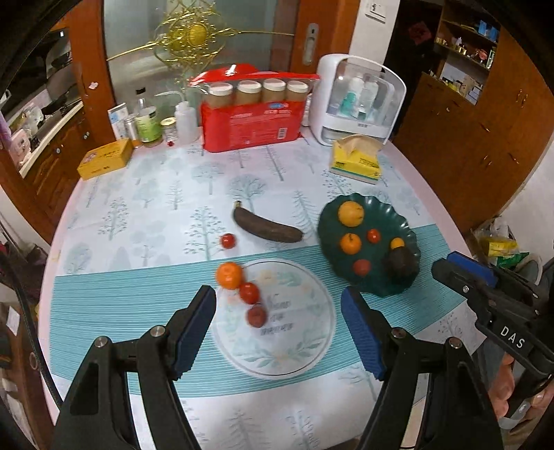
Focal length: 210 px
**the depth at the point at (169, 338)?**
Along the camera's viewing axis, the point at (169, 338) is 70mm out.

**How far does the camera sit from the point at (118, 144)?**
The point at (118, 144) lies at roughly 469mm from the camera.

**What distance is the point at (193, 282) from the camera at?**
As far as I can tell, the point at (193, 282) is 330mm from the camera.

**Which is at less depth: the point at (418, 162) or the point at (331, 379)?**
Between the point at (418, 162) and the point at (331, 379), the one that comes first in depth is the point at (331, 379).

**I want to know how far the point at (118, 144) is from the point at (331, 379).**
A string stretched from the point at (118, 144) to the point at (331, 379) would measure 771mm.

